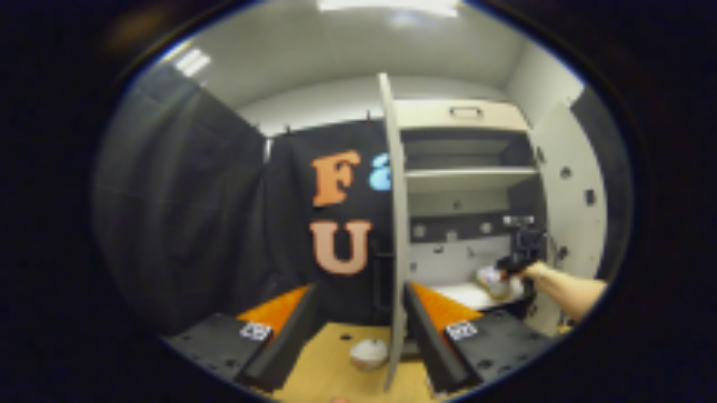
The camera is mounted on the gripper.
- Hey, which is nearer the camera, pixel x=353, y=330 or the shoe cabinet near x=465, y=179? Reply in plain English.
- The shoe cabinet near x=465, y=179 is the nearer one.
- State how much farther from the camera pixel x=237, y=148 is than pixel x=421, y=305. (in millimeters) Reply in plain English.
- About 681 mm.
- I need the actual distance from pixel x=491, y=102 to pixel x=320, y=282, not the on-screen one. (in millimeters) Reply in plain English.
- Estimated: 1320 mm.
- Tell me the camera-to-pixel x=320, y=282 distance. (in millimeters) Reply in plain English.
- Its depth is about 956 mm.
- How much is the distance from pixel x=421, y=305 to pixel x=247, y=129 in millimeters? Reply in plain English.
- Close to 1219 mm.
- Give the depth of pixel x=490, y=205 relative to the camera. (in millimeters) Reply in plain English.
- 667 mm, roughly.
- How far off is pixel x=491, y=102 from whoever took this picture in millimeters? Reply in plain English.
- Approximately 418 mm.
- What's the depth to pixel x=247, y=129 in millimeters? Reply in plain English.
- About 864 mm.
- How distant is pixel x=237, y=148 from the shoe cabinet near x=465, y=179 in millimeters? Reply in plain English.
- Somewhere around 1086 mm.
